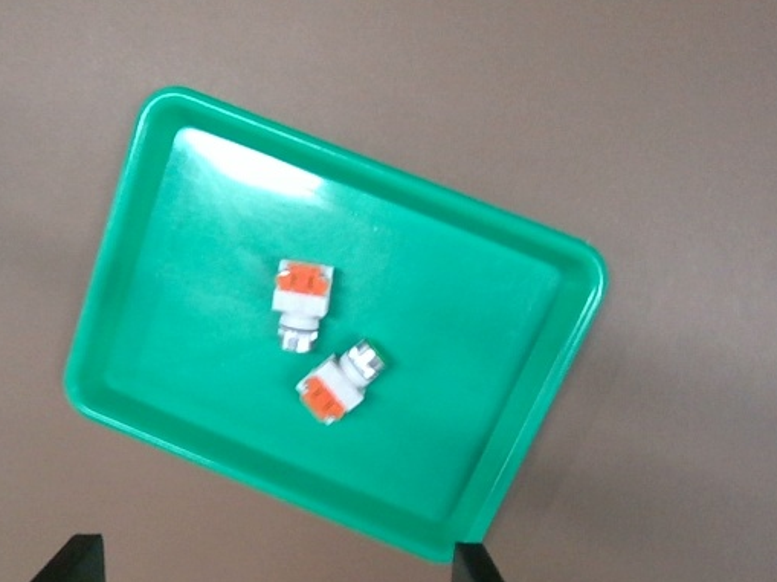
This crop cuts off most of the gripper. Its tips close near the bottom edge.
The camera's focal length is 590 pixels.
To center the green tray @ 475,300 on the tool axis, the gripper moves 12 centimetres right and 8 centimetres up.
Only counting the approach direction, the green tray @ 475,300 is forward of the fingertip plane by 27 centimetres.
